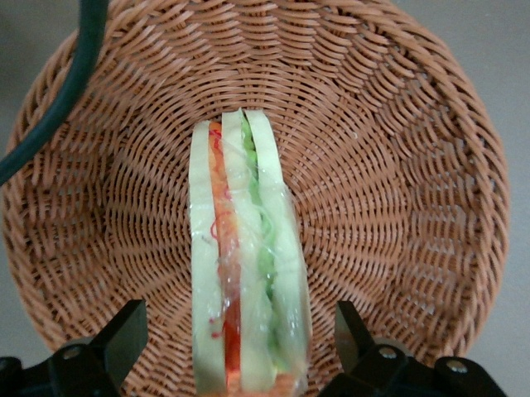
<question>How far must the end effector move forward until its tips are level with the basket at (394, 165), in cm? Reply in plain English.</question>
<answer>6.3 cm forward.</answer>
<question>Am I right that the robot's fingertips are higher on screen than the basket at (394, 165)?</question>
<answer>No.</answer>
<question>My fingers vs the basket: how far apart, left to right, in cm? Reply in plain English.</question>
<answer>About 9.8 cm right.</answer>
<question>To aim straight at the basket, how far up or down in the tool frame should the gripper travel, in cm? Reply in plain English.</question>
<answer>Around 6.8 cm up, I think.</answer>
